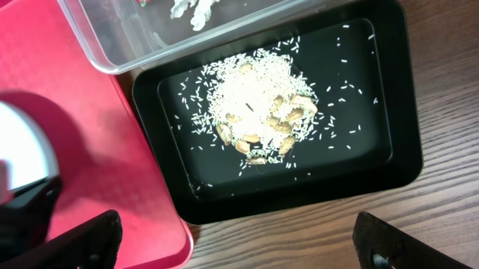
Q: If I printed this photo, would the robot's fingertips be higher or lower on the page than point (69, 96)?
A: Lower
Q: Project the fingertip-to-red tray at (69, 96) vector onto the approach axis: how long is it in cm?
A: 22.6 cm
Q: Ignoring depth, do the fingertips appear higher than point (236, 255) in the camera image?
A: Yes
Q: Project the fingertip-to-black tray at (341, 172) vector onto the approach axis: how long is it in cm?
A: 17.1 cm
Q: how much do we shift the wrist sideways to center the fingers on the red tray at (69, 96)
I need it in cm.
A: Left by 21.6 cm
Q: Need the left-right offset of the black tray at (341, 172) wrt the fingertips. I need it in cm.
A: Right by 12.2 cm
